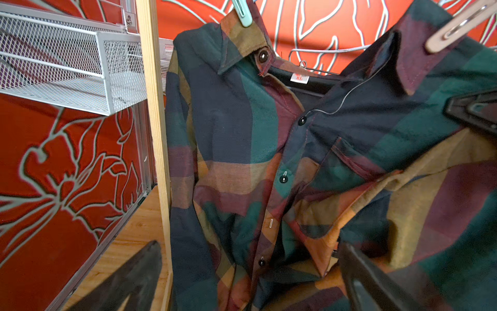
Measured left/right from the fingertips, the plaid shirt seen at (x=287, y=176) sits 50 mm right.
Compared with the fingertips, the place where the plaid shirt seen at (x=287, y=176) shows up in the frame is higher.
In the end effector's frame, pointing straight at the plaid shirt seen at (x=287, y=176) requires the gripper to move down.
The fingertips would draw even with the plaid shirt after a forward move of 137 mm.
